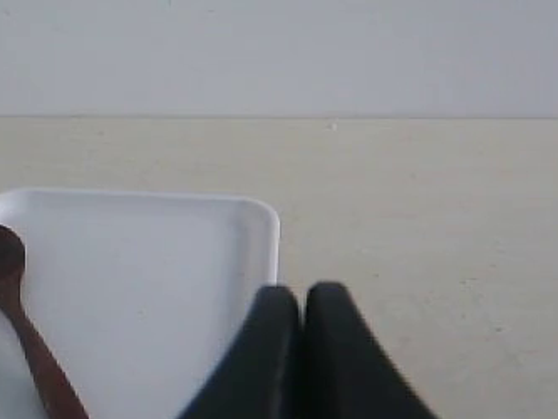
Measured from the camera, the closer of the spot at pixel <302, 413> and the spot at pixel <538, 57> is the spot at pixel <302, 413>.
In this photo, of the spot at pixel <222, 349> and the spot at pixel <299, 5>, the more distant one is the spot at pixel <299, 5>.
From the viewpoint of this photo, the spot at pixel <424, 176> is 621 millimetres away.
Subtracting the depth of the spot at pixel <99, 225> from that of the spot at pixel <369, 163> gives 93 millimetres.
The vector from the spot at pixel <538, 57> to the spot at pixel <424, 176> has a length of 161 millimetres.
